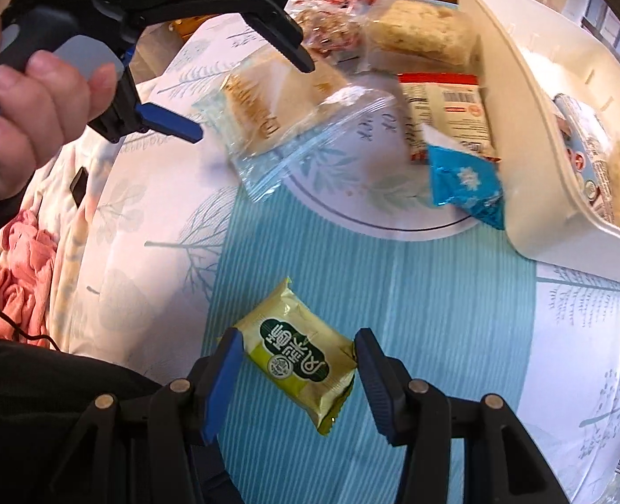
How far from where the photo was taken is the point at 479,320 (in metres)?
0.144

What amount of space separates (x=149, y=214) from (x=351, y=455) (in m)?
0.258

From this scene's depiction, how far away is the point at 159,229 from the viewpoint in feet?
0.688

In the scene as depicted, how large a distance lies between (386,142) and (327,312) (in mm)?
132

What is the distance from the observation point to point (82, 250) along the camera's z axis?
15.04 inches

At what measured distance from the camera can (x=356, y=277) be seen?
0.549 ft

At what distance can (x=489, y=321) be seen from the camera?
14.2cm

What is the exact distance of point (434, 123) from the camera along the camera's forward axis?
16.7 cm

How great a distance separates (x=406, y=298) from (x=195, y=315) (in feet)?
0.486

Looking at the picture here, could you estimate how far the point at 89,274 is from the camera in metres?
0.220

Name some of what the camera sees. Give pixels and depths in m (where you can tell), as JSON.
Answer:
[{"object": "white bin", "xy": [531, 106]}, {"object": "yellow-green snack packet", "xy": [302, 357], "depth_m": 0.115}, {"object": "blue packet", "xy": [465, 181], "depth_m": 0.132}, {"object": "pink cloth", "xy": [12, 269]}]

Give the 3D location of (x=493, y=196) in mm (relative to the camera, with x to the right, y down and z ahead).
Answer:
(115, -36, 137)

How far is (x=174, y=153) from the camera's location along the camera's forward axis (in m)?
0.231

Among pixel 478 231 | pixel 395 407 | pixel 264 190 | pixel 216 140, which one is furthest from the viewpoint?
pixel 216 140

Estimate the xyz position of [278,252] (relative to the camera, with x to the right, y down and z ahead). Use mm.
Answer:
(-21, 0, 182)

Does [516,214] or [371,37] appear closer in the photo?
[516,214]

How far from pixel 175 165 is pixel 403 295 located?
22.8 centimetres

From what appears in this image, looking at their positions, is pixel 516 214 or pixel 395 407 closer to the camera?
pixel 395 407
